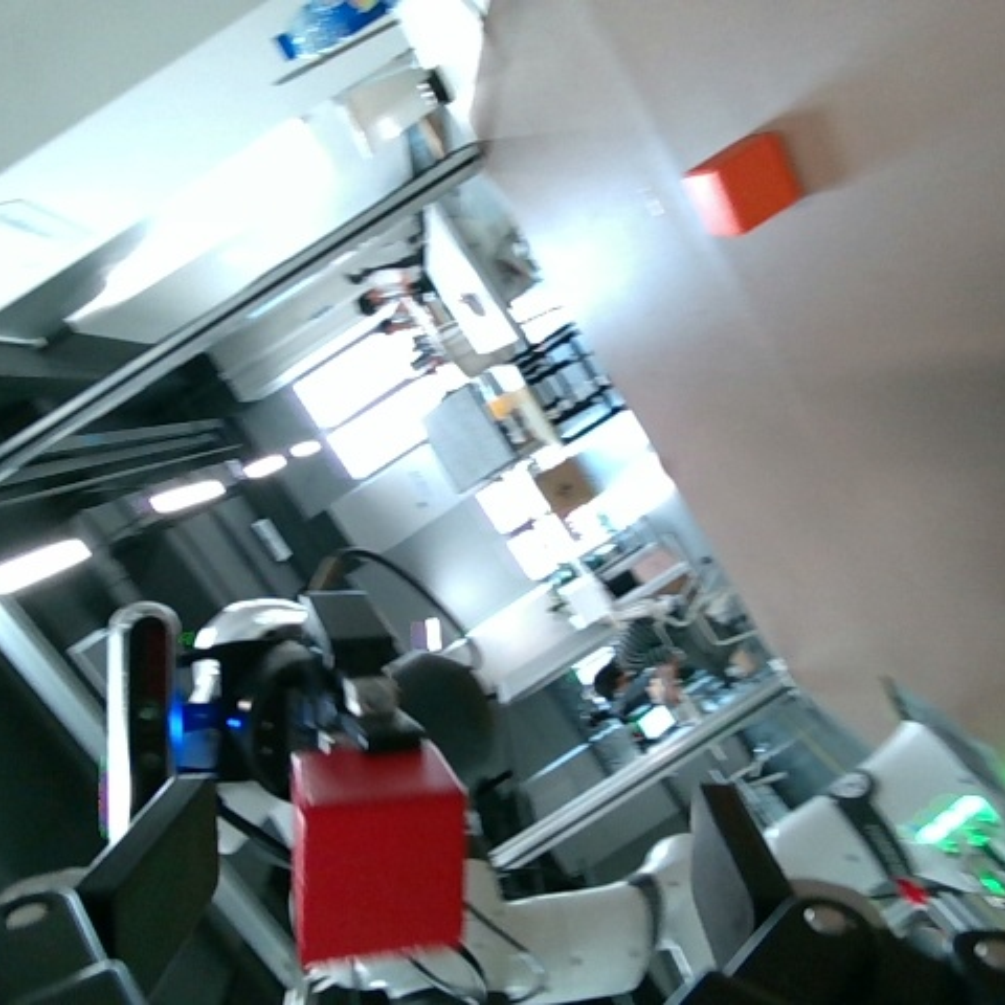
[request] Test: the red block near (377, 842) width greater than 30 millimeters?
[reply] Yes.
